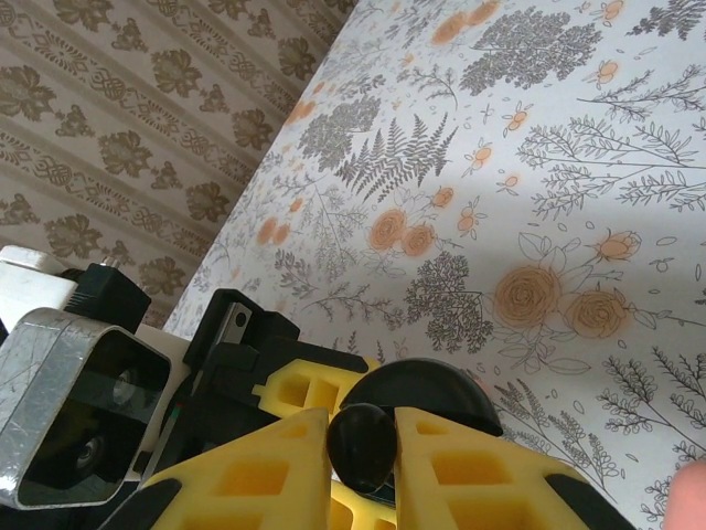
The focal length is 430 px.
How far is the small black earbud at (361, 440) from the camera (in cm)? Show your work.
Real size ≈ 1.8 cm
Edge pixels: (361, 403), (361, 493)
Size in the image = 493 - 403 = 90 px
Distance from the camera = focal length × real size / size in the image = 430 × 1.8 / 90 = 8.6 cm
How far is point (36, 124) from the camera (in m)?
0.562
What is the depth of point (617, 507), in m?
0.181
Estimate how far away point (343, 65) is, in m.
0.602
